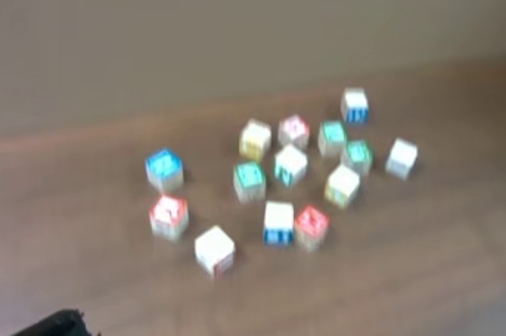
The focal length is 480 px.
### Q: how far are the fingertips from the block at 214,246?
The fingertips are 16.0 inches from the block at 214,246.

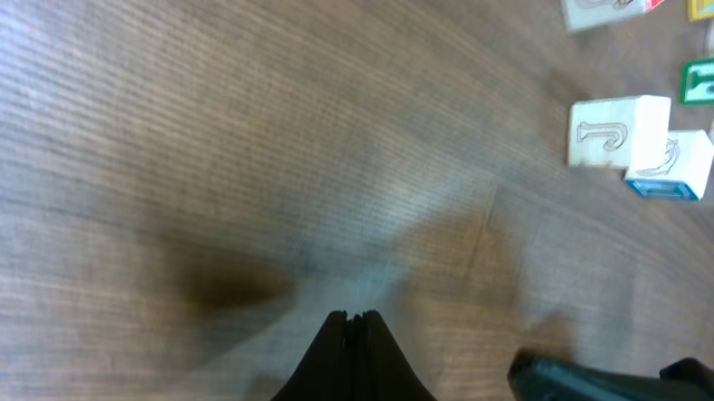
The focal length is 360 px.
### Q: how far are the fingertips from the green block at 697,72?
The fingertips are 11.6 inches from the green block at 697,72.

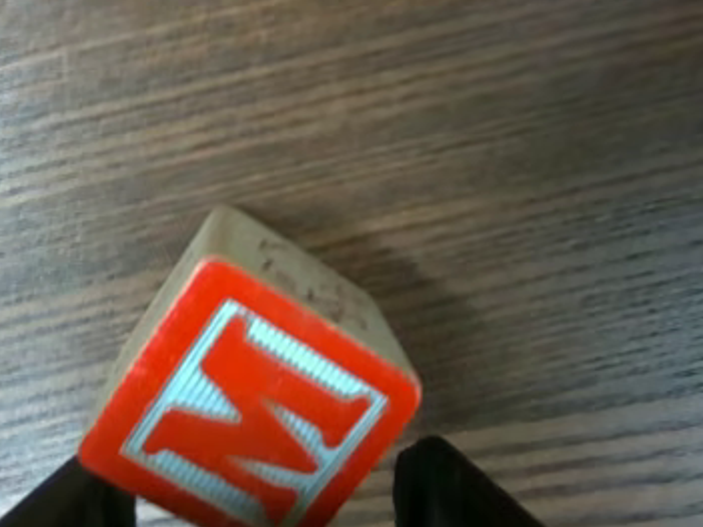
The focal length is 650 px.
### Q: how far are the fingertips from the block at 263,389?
The fingertips are 1.1 inches from the block at 263,389.

